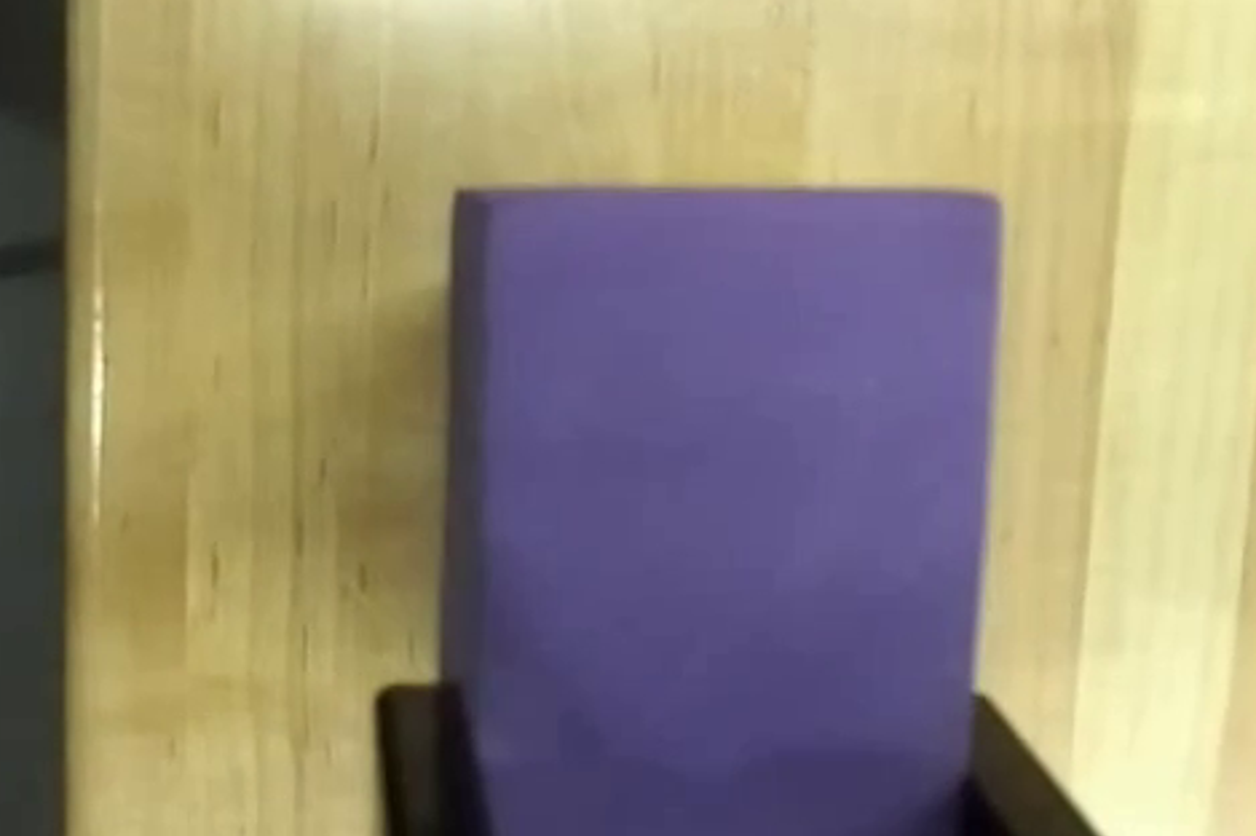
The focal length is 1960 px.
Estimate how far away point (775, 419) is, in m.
0.146
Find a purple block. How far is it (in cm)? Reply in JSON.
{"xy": [732, 505], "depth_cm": 14.8}
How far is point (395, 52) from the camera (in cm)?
33.3
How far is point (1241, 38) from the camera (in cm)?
33.1
